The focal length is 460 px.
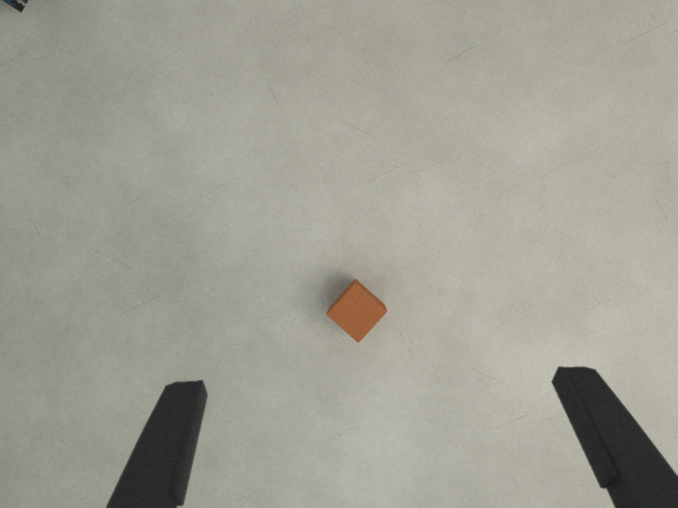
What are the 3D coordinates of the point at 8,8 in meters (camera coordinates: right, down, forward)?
(-0.183, -0.136, 0.255)

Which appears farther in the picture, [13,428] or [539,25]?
[13,428]

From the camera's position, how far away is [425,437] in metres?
0.257

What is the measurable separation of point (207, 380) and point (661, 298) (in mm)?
254

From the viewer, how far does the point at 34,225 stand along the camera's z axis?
26.0 centimetres

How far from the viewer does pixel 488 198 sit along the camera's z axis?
0.249 metres

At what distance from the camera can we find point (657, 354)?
24.9 centimetres

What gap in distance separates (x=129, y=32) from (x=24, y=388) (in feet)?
0.692

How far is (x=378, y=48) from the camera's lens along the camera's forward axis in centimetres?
24.7

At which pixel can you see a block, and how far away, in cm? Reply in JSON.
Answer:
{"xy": [357, 310], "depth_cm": 23.3}

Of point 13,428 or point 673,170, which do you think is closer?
point 673,170

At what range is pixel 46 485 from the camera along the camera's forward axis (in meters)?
0.268

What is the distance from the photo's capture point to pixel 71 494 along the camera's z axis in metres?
0.268

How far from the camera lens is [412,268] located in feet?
0.828

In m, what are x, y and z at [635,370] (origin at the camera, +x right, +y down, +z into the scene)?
(0.162, 0.063, 0.250)

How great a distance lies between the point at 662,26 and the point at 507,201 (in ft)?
0.395

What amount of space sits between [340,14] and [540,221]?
0.155m
